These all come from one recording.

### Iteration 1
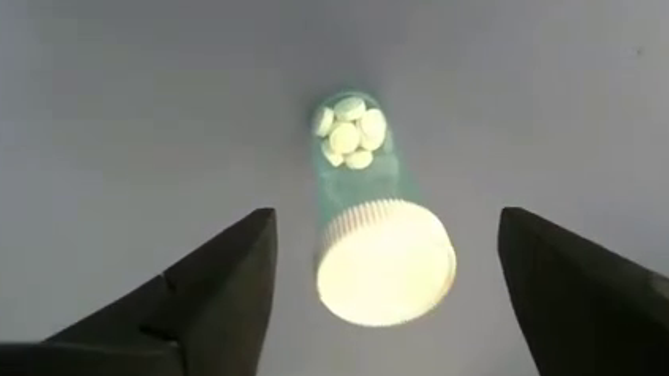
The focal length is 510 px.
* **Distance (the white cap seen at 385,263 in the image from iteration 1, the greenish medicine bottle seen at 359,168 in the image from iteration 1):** 4.2cm

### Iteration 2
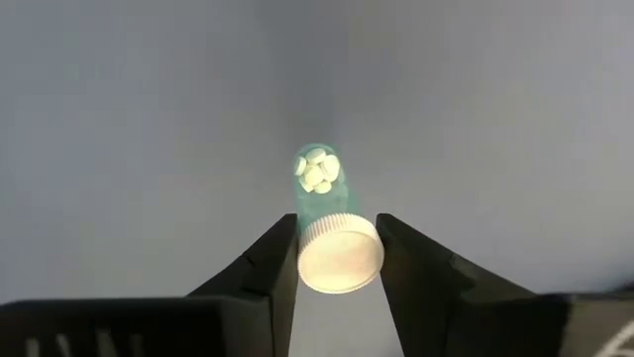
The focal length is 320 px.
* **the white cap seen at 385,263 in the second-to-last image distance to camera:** 9.6cm
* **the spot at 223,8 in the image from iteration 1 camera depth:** 12.7cm
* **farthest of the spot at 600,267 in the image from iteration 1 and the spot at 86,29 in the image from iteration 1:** the spot at 86,29 in the image from iteration 1
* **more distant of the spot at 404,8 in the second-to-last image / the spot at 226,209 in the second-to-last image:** the spot at 226,209 in the second-to-last image
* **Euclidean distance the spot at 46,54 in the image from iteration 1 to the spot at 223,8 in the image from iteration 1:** 4.7cm
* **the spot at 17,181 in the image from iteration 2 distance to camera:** 16.5cm
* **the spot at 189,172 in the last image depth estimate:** 16.4cm
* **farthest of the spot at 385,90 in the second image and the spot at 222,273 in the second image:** the spot at 385,90 in the second image
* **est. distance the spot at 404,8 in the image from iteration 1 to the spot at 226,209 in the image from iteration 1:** 7.9cm
